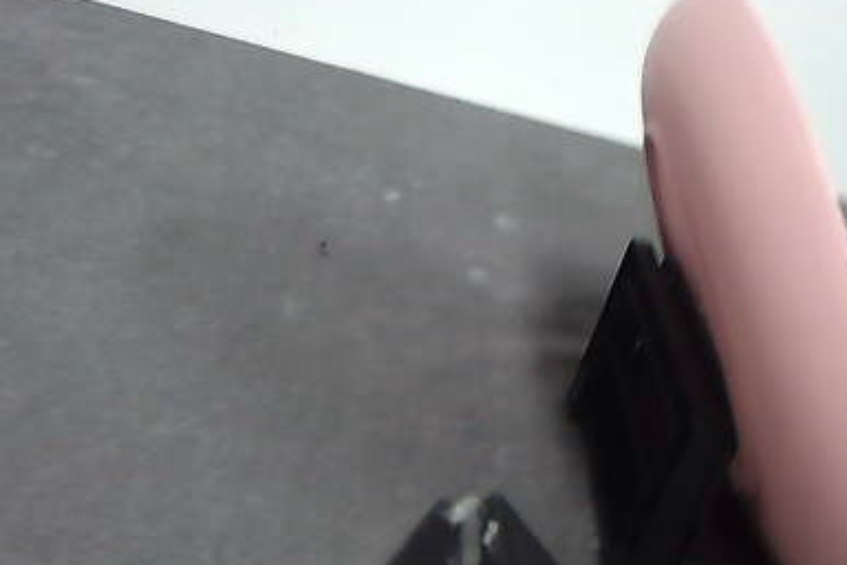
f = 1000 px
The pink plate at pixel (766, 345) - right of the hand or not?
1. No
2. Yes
2
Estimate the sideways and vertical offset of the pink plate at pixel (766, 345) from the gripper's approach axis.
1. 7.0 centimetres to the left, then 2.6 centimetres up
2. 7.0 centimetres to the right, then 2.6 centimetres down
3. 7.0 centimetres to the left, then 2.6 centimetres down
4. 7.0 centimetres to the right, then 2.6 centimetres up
2
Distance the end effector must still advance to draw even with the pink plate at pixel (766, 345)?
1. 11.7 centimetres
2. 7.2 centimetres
1
